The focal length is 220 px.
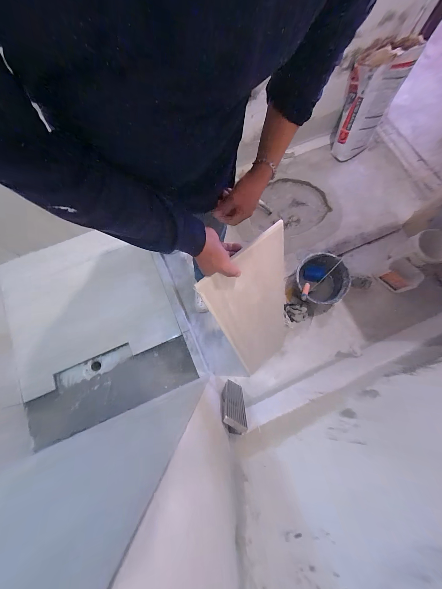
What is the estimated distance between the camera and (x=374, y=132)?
1.429 metres

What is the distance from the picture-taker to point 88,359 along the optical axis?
45.30 inches

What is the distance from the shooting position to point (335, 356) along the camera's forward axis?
1.080m

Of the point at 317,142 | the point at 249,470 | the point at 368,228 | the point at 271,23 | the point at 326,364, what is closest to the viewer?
the point at 271,23

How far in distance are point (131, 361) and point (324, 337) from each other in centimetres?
103.3

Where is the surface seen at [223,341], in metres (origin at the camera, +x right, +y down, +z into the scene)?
(0.012, 0.242, 1.114)

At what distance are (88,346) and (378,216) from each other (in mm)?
1858

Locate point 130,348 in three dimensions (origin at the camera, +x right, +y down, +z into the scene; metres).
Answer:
(-0.482, 0.286, 1.157)

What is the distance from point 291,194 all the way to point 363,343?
948 mm

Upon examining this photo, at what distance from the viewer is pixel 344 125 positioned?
1303 millimetres

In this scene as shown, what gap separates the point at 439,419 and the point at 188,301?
1.053 meters

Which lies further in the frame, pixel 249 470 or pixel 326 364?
pixel 326 364

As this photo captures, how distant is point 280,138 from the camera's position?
0.394 m

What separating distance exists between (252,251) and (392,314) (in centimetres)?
109.9

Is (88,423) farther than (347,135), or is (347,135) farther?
(347,135)

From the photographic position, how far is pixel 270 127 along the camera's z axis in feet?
1.302

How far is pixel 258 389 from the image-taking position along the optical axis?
1093 millimetres

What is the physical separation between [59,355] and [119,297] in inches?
16.06

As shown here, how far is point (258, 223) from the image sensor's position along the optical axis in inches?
51.53

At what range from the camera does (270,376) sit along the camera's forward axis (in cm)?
111.4

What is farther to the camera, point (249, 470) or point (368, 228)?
point (368, 228)

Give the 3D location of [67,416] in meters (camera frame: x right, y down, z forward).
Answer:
(-0.744, 0.592, 1.055)

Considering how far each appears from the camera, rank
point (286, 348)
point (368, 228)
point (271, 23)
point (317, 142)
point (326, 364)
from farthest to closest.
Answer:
point (317, 142) → point (368, 228) → point (286, 348) → point (326, 364) → point (271, 23)
